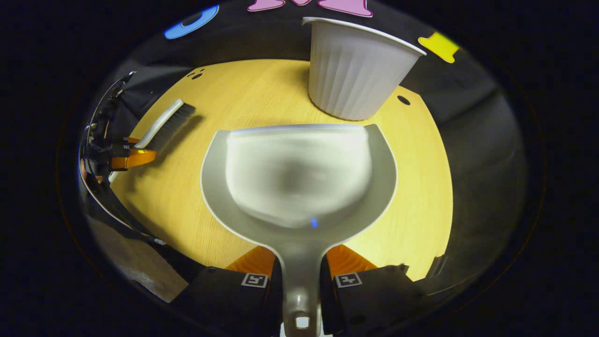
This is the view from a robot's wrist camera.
[request] Report the depth value at the spot at pixel (299, 129).
[reply] Somewhere near 17.8 centimeters.
[request] What is the depth value of the dustpan located at (299, 182)?
[reply] It's about 17.8 centimeters away.
[request] the spot at pixel (274, 76) vs the spot at pixel (379, 196), which is further away
[reply] The spot at pixel (274, 76), by depth.
[request] quick check: the spot at pixel (317, 247) or the spot at pixel (295, 155) closer to cam?
[reply] Going with the spot at pixel (317, 247).
[request] From the camera's point of view, is the spot at pixel (219, 160) more than 32 centimeters away?
[reply] Nope
[request] does the camera sit more than 8 centimeters from the spot at pixel (360, 160)
[reply] Yep
[request] How far do you reckon the dustpan located at (299, 182) is from the spot at pixel (274, 76)?
[reply] It's about 42.5 centimeters.
[request] What's the distance between the spot at pixel (317, 247) and the spot at pixel (379, 196)?
[reply] Somewhere around 8.6 centimeters.
